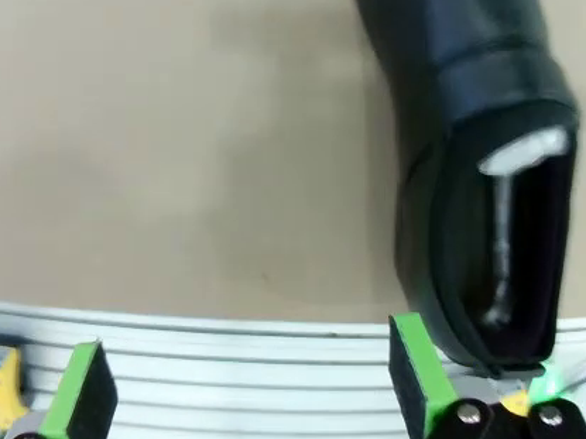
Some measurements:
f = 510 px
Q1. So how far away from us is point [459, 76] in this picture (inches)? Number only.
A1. 6.9

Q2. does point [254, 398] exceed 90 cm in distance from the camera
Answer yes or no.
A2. no

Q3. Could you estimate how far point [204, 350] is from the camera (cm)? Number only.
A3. 44.8

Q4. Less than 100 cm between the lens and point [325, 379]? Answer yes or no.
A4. yes

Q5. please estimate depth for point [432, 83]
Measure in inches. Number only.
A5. 7.2

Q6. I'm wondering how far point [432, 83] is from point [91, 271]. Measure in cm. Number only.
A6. 20.3

